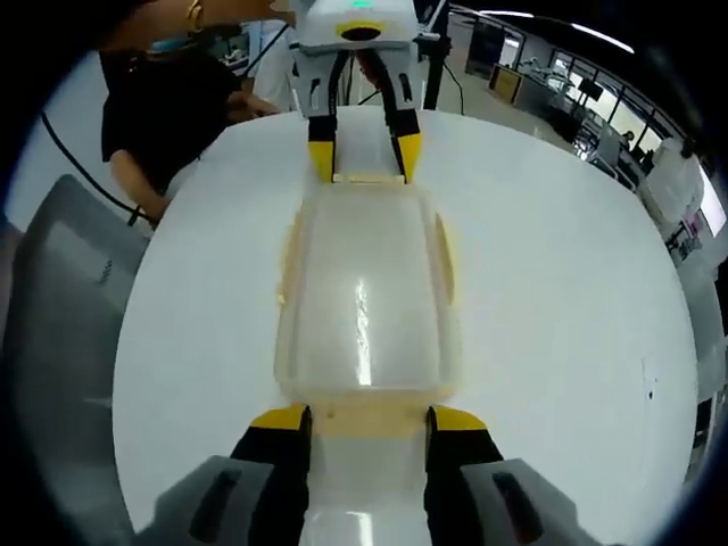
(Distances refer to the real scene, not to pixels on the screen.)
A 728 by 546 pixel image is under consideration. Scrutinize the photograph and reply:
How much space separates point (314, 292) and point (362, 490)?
13.2cm

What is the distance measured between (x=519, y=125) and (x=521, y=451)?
11.716 ft

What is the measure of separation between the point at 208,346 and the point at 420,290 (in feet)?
0.508

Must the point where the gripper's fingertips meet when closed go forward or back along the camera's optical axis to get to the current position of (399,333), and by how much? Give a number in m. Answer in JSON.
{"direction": "forward", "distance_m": 0.021}

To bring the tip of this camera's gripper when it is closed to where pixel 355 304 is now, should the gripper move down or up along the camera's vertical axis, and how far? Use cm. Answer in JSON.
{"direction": "up", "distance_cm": 4.8}

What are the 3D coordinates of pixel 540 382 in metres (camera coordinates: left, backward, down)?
(-0.128, -0.132, 0.066)

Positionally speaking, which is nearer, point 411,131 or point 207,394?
point 207,394

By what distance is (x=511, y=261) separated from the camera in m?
0.179

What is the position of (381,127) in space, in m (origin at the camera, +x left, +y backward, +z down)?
(-0.022, -0.278, -0.230)

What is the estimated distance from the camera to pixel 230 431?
0.378ft

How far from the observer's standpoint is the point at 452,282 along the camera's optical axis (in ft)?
0.546

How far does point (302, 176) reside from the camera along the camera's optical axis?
21.9cm

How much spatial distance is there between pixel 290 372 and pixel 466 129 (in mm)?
415

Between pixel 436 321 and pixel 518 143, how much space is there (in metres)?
0.393

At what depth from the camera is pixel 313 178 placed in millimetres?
218

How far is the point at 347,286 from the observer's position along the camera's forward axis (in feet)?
0.537

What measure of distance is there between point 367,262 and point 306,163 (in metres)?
0.150

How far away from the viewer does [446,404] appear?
0.128 metres

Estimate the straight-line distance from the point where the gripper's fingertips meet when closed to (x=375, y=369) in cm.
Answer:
1.5

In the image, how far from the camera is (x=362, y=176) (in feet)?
0.719

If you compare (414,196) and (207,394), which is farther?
(414,196)

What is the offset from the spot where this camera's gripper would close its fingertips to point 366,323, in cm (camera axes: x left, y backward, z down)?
(1.1, -2.3, -3.6)

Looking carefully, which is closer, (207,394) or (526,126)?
(207,394)

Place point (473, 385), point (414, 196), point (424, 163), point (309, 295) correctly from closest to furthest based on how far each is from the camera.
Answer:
point (473, 385) → point (309, 295) → point (414, 196) → point (424, 163)

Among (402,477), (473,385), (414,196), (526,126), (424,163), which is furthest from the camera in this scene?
(526,126)

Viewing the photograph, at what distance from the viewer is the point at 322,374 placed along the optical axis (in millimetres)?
135

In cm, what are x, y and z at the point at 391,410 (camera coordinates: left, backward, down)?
(-1.5, -12.6, 6.8)
